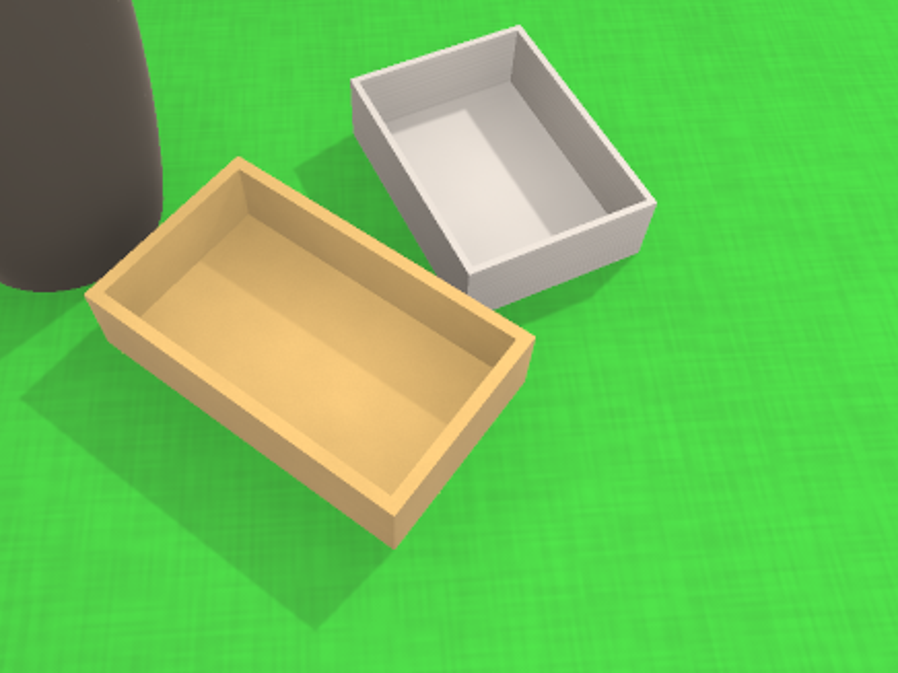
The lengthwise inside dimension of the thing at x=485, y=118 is 9 cm.
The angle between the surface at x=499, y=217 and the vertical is 90°.
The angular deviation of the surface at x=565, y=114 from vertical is 1°.
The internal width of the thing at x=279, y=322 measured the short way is 6 cm.
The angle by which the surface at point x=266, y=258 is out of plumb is 90°.
